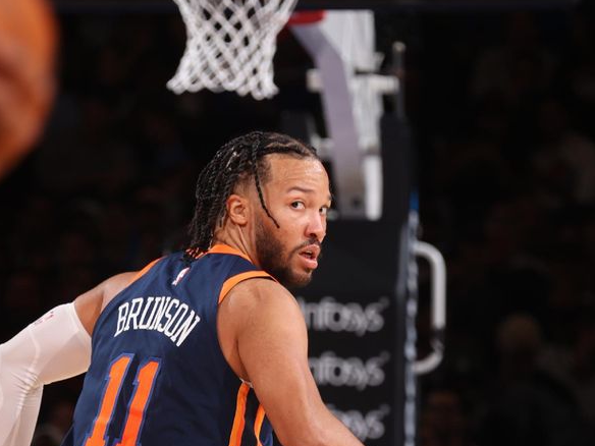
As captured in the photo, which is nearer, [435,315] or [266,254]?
[266,254]

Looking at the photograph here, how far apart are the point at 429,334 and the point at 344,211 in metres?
4.91

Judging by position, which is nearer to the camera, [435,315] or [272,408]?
[272,408]

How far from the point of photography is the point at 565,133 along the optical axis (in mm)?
18320

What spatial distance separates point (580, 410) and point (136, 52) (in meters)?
6.12

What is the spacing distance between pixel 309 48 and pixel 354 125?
23.5 inches

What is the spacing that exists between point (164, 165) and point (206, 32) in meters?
9.83

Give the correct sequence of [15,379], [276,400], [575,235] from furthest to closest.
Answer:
1. [575,235]
2. [15,379]
3. [276,400]

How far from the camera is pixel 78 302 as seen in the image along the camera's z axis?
7.22 m

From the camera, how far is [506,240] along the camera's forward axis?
55.9 ft

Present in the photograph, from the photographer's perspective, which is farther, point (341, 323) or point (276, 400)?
point (341, 323)

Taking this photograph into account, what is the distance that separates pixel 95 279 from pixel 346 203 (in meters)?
5.52

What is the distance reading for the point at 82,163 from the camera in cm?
1931

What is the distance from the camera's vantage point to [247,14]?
9350mm

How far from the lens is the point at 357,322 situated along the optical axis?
11030 millimetres

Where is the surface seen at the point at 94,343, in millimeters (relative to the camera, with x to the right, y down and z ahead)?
(-489, 290, 6860)

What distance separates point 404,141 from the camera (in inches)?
447

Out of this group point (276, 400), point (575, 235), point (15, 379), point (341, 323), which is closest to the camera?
point (276, 400)

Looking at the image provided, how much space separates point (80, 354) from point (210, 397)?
96 centimetres

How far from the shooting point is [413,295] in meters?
11.6

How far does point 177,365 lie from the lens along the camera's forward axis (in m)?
6.40

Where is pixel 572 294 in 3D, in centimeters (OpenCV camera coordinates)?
(157, 41, 1637)

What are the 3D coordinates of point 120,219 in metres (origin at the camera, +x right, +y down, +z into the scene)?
(-1.09, -0.02, 17.65)
